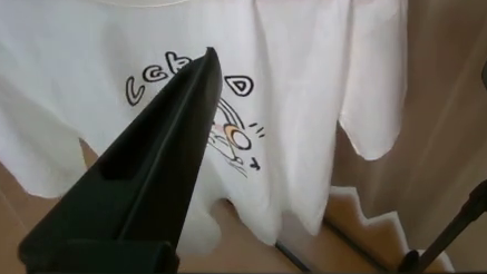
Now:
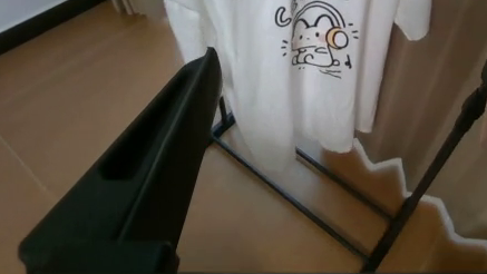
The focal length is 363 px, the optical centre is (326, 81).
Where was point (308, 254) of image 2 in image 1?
out of view
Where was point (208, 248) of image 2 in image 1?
out of view
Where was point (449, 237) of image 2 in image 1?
out of view
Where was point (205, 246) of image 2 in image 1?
out of view
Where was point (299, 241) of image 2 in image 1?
out of view
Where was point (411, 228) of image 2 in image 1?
out of view
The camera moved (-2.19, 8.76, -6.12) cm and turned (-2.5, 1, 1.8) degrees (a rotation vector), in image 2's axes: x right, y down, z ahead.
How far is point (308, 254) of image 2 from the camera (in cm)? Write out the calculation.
Match in image 1: out of view, so can't triangulate
Depth by eye: about 114.5 cm
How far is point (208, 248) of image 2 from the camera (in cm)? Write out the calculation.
Match in image 1: out of view, so can't triangulate
Depth by eye: about 113.9 cm
